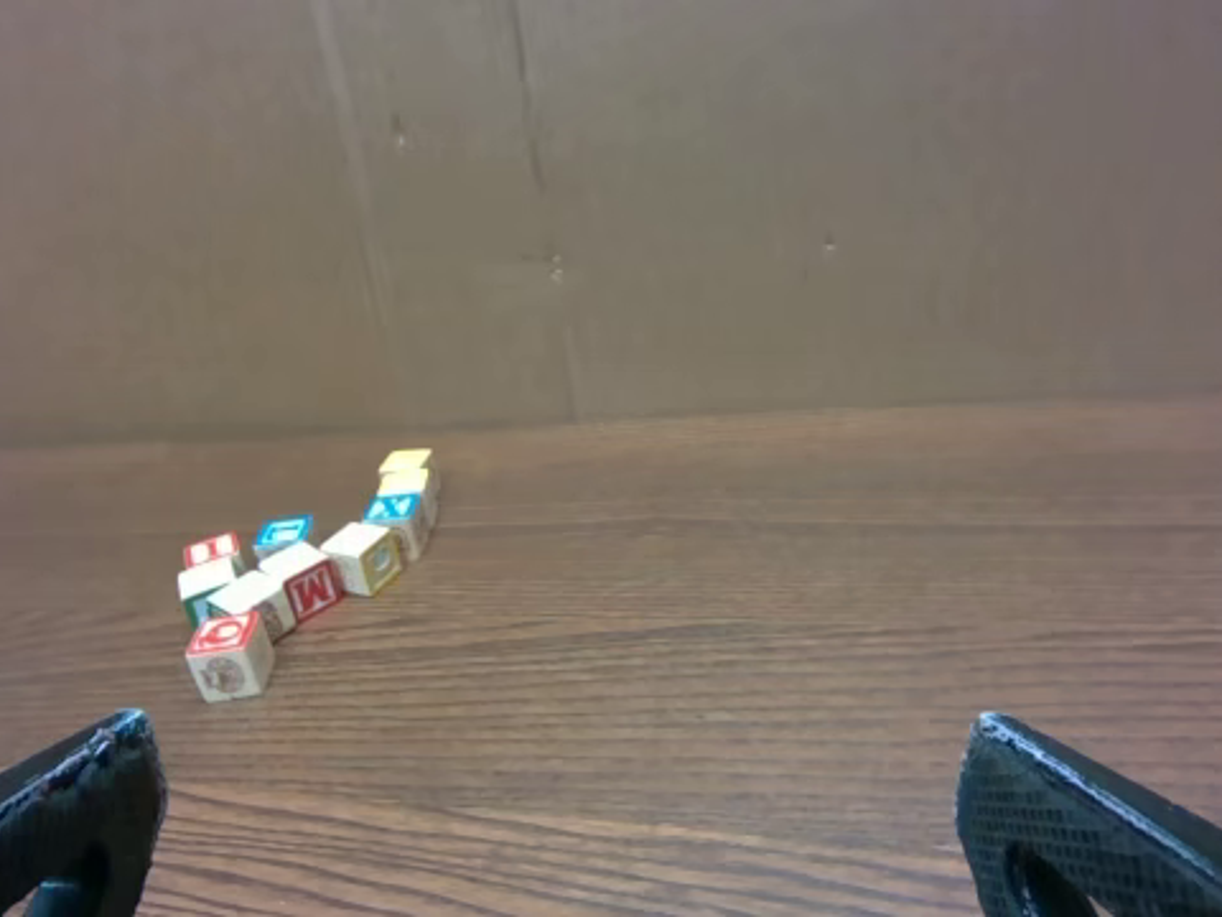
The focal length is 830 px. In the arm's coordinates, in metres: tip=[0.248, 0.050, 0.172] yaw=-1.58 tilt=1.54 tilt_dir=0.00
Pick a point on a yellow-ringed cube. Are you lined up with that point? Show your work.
Yellow-ringed cube: at (253, 594)
Spot straight below the gripper: below the picture
Gap right in the picture ≈ -0.188 m
Gap up in the picture ≈ 0.286 m
Picture right, in the arm's axes = (cos(yaw), sin(yaw)) = (cos(-1.58), sin(-1.58)) = (-0.009, -1.000)
Picture up, in the arm's axes = (-sin(yaw), cos(yaw)) = (1.000, -0.009)
Move = gap right * picture right + gap up * picture up = -0.188 * (-0.009, -1.000) + 0.286 * (1.000, -0.009) = (0.288, 0.185) m
Target = tip + move = (0.248, 0.050) + (0.288, 0.185) = (0.536, 0.235) m
Length of the move = sqrt(0.288^2 + 0.185^2) = 0.342 m
Lined up (within 0.02 m)? 0.342 >= 0.02, so no
